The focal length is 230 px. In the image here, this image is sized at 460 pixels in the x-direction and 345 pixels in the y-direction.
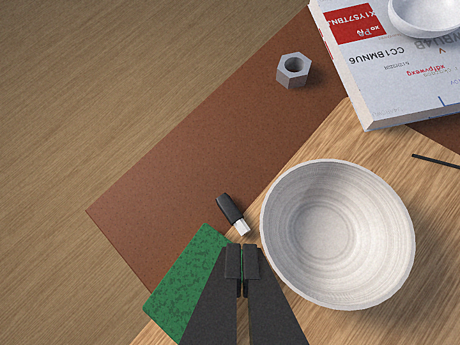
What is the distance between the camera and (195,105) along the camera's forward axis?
1.311 meters

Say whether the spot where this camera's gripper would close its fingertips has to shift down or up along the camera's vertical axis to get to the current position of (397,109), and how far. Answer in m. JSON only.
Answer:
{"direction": "up", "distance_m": 0.103}

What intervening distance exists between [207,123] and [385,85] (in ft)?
0.689

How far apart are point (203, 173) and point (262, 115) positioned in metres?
0.104

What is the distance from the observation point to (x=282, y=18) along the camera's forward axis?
1.475m

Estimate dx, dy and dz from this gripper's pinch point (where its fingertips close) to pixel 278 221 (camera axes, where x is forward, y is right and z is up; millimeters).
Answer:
(131, 43, -14)

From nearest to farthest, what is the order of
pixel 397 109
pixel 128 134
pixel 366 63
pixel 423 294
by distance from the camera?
pixel 423 294 → pixel 397 109 → pixel 366 63 → pixel 128 134

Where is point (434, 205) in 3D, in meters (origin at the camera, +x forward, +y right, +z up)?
(0.235, 0.207, -0.033)

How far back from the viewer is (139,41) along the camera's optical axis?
154.2 cm

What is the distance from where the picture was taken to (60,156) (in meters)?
1.289

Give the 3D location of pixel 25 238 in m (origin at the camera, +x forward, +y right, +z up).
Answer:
(1.141, -1.003, -0.324)

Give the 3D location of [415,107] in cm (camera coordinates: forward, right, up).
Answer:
(24.9, 19.8, 6.9)

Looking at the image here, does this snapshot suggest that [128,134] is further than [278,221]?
Yes

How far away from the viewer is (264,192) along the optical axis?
10.17 inches

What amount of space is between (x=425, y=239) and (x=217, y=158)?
0.743 feet

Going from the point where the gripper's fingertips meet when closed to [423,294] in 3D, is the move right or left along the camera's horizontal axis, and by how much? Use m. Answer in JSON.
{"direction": "right", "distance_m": 0.170}

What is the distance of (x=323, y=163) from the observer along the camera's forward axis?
220 mm

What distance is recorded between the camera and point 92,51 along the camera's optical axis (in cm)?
155.7

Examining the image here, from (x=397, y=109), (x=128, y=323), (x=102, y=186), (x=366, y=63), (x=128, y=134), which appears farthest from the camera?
(x=128, y=134)

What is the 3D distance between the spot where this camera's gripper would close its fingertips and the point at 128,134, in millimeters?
1340

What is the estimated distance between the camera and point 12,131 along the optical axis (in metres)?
1.389

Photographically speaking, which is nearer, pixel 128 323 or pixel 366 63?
pixel 366 63

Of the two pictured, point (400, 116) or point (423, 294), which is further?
point (400, 116)

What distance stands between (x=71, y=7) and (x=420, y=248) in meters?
2.430

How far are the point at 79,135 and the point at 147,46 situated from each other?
2.331ft

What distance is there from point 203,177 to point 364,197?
17.0 cm

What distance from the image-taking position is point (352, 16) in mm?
304
